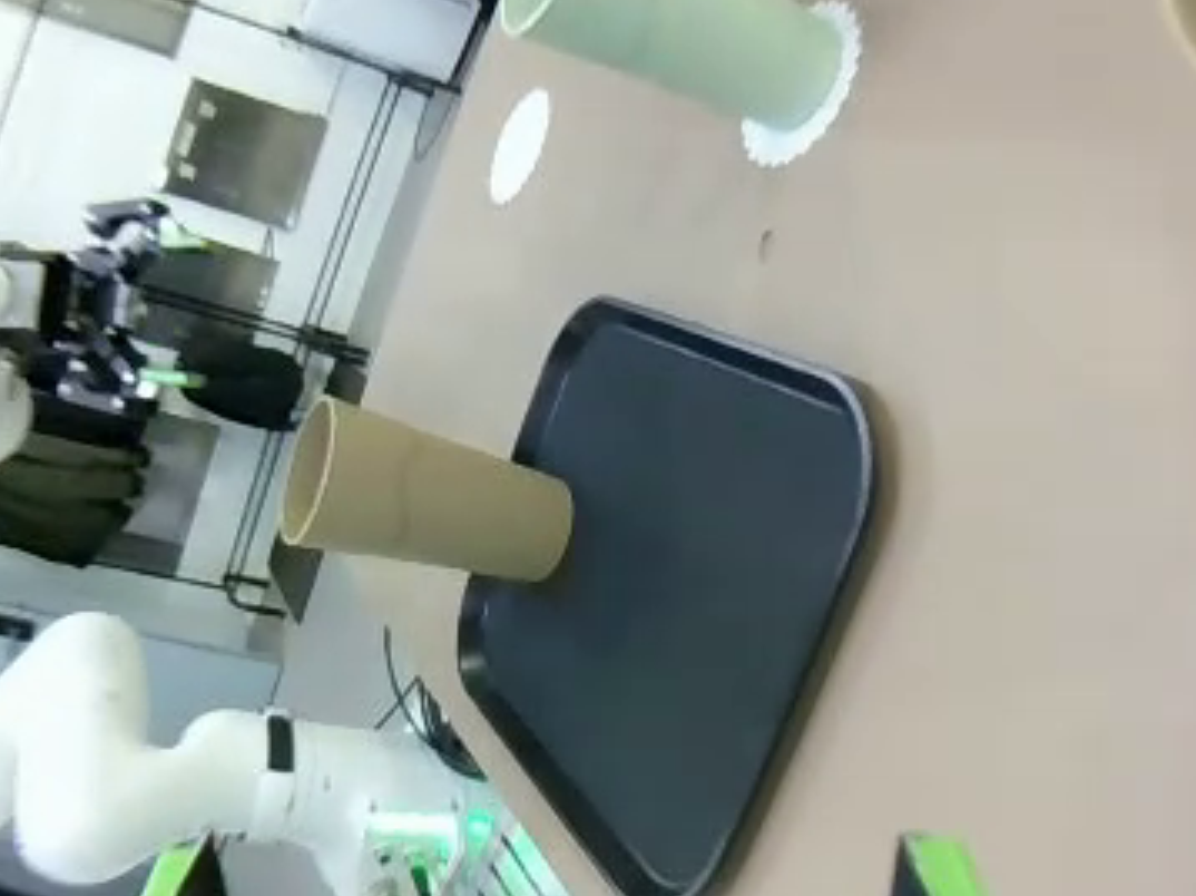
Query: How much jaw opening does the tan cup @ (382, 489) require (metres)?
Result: 0.07 m
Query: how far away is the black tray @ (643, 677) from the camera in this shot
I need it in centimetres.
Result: 62 cm
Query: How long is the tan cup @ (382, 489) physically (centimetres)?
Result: 17 cm
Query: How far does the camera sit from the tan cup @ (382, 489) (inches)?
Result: 26 in
